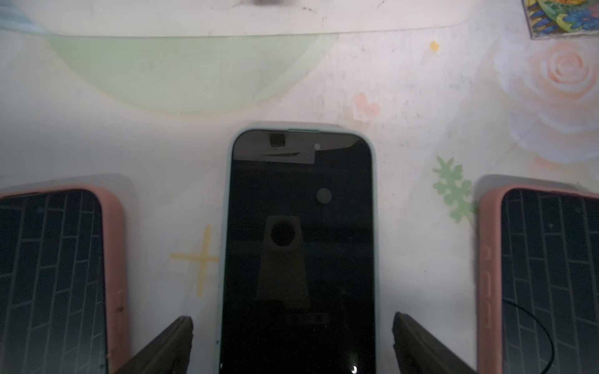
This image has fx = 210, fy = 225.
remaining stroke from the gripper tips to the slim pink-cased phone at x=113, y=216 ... 0.9 inches
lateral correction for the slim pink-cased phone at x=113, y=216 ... Left
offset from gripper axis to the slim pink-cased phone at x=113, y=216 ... 3.3 inches left; 1.5 inches up
